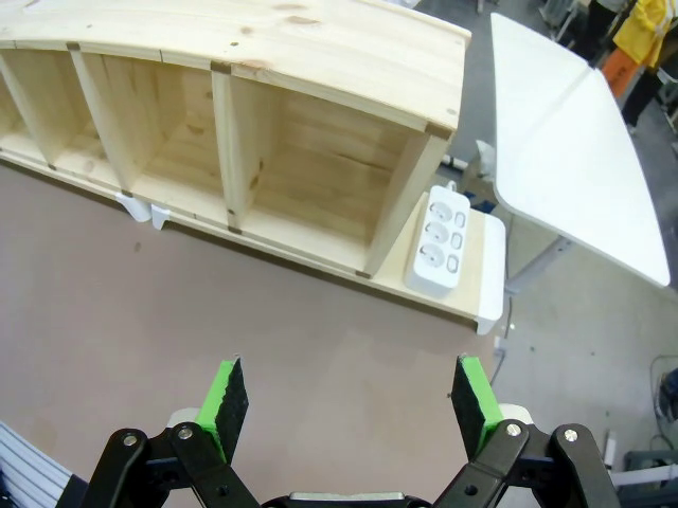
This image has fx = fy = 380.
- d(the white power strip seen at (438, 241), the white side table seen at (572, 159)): 68 cm
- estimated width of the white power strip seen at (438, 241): 7 cm
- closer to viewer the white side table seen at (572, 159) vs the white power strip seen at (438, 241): the white power strip
